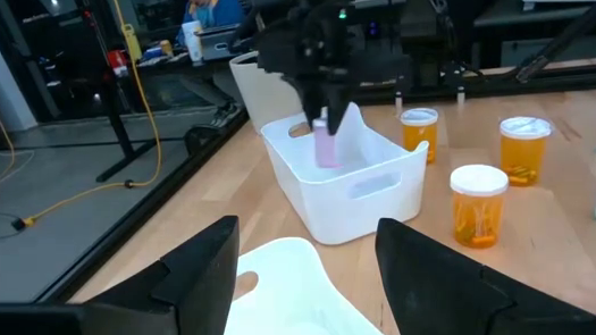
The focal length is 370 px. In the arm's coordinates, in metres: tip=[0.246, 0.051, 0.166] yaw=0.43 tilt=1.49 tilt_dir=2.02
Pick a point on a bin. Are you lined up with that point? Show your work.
Bin: pixel (352, 195)
Spot straight below the gripper: below the image
Offset right in the image ≈ 0.043 m
Offset up in the image ≈ 0.218 m
Image right, in the arm's axes = (cos(yaw), sin(yaw)) = (cos(0.43), sin(0.43)) = (0.909, 0.417)
Image up, in the arm's axes = (-sin(yaw), cos(yaw)) = (-0.417, 0.909)
Move = offset right × image right + offset up × image up = 0.043 × (0.909, 0.417) + 0.218 × (-0.417, 0.909) = (-0.052, 0.216) m
Target = tip + move = (0.246, 0.051) + (-0.052, 0.216) = (0.194, 0.267) m
Length of the move = √((-0.052)² + 0.216²) = 0.222 m
Lined up (within 0.02 m)? 0.222 ≥ 0.02, so no
